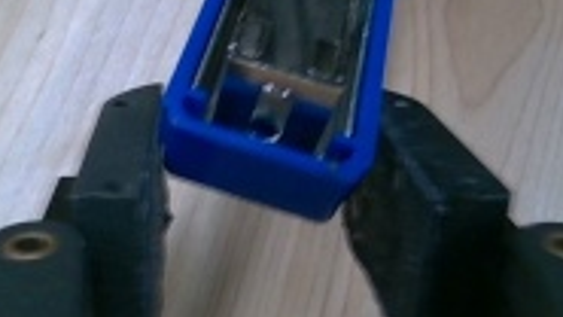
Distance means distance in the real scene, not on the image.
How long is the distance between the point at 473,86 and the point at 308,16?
3.24 inches

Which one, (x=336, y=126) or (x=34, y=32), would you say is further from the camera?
(x=34, y=32)

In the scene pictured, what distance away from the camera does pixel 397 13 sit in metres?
0.158

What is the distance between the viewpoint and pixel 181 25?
0.482 feet

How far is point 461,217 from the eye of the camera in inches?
2.84

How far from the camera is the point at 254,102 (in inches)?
3.07

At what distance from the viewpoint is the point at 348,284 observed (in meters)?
0.133

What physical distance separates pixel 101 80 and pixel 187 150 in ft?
0.244

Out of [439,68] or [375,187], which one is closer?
[375,187]

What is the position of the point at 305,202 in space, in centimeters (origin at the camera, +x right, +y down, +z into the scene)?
(0.2, 0.5, 7.5)

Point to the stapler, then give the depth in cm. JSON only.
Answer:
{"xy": [290, 25], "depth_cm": 8.1}

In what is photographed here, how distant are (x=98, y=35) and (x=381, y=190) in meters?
0.083

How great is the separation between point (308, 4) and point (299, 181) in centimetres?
2.4

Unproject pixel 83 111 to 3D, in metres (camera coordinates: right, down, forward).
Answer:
(-0.042, -0.010, 0.136)

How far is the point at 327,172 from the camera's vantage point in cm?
7.2

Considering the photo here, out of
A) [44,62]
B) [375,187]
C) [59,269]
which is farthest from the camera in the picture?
[44,62]

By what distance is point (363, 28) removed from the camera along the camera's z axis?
8.3 cm

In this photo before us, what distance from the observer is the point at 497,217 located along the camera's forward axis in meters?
0.073
